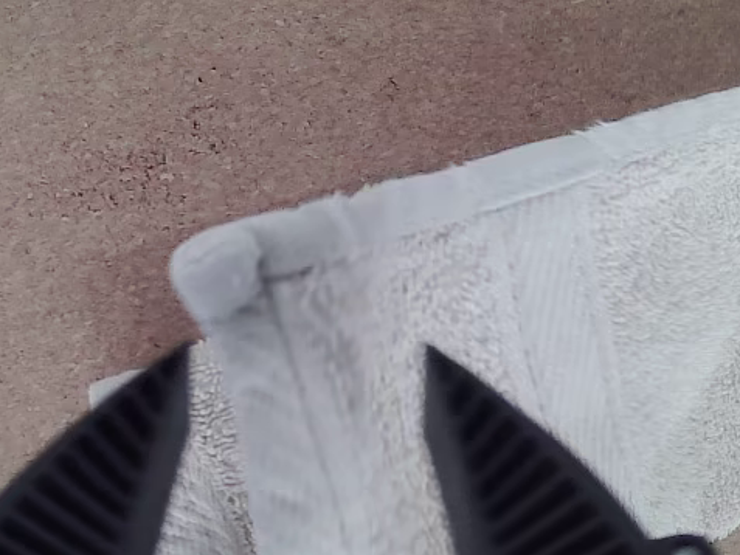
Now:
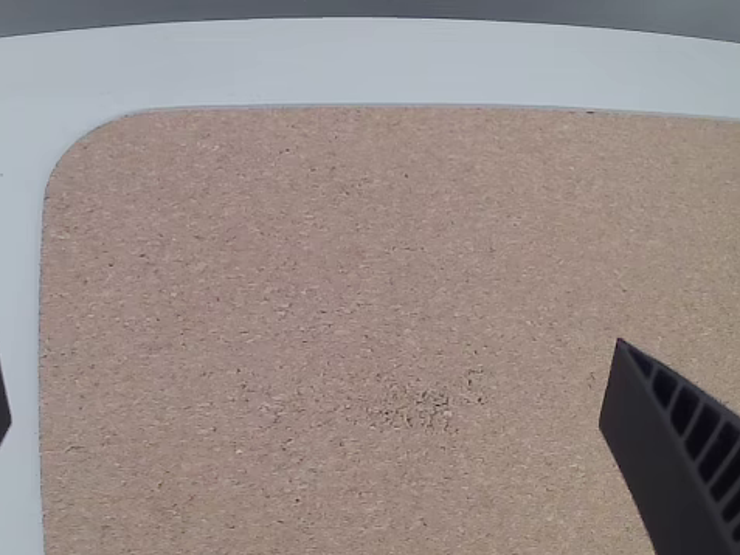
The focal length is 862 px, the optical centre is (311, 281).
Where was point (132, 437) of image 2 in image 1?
out of view
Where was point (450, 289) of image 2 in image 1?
[157, 1]
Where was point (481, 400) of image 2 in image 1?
[216, 147]
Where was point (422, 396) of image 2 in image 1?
[127, 159]
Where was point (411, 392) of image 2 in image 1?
[112, 158]
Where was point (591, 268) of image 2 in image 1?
out of view
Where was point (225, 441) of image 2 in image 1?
out of view
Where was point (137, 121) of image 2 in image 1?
out of view
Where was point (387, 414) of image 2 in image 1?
[81, 196]
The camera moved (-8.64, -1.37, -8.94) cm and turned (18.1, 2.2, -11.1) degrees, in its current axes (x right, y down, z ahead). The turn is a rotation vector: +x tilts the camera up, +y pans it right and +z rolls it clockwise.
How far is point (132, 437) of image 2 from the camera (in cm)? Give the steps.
In image 1: out of view, so can't triangulate
Depth ≈ 26.7 cm
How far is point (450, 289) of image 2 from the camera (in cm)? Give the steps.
In image 1: (157, 1)
Lens distortion: too large to triangulate
Depth ≈ 29.8 cm
